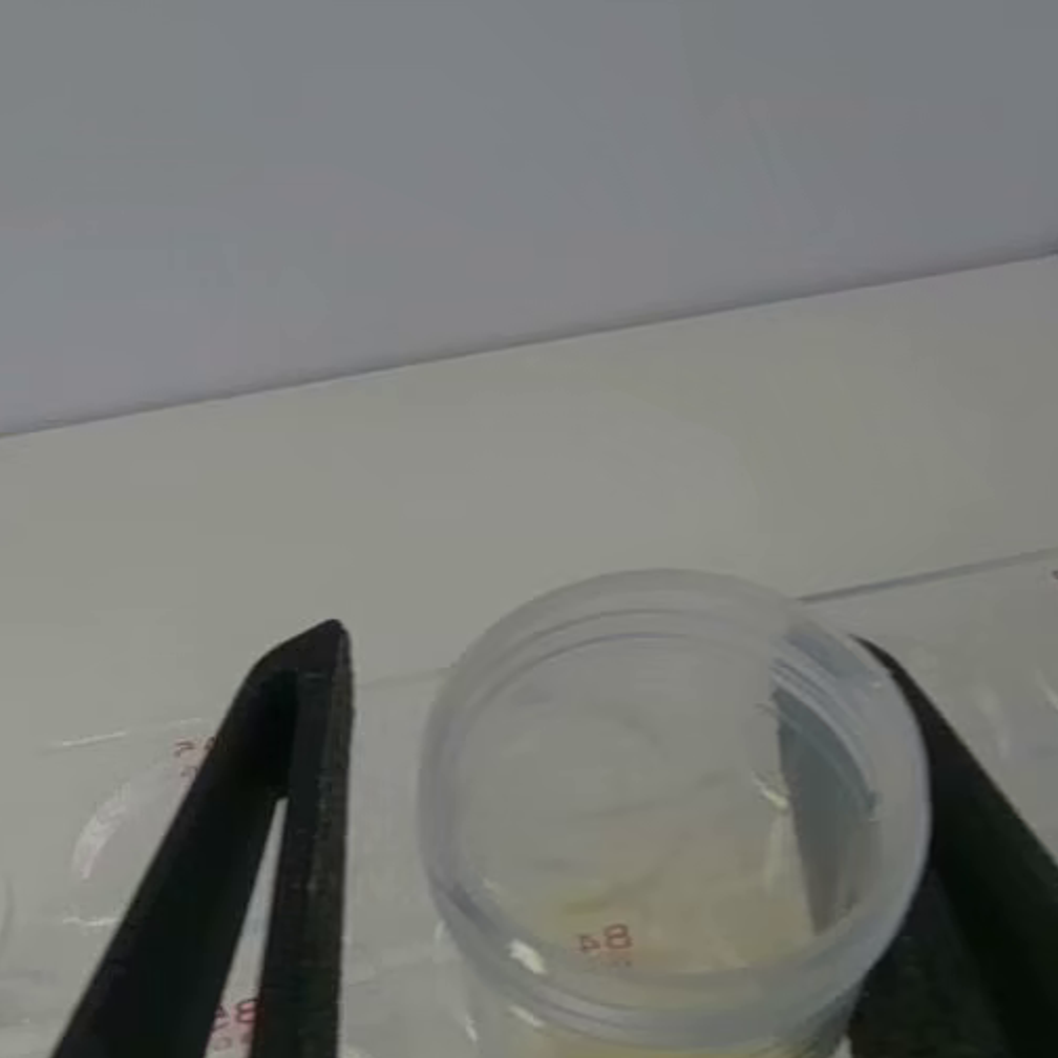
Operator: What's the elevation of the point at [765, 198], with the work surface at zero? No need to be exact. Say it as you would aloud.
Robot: Three centimetres
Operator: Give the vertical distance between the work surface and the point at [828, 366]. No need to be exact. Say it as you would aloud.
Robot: Zero centimetres
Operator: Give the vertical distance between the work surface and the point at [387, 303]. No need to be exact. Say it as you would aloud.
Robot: Two centimetres
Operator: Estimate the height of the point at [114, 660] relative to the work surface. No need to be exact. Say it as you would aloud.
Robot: Zero centimetres
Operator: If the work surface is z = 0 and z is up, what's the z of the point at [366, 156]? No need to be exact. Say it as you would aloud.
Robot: Six centimetres
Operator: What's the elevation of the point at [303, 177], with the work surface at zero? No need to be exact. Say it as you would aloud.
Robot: Five centimetres
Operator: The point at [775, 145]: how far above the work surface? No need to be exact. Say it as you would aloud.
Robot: Five centimetres
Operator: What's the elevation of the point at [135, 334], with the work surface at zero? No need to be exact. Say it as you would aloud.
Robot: Two centimetres
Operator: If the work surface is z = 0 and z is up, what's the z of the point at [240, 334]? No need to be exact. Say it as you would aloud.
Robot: Two centimetres
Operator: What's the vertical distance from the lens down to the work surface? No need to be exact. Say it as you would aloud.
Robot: Nineteen centimetres
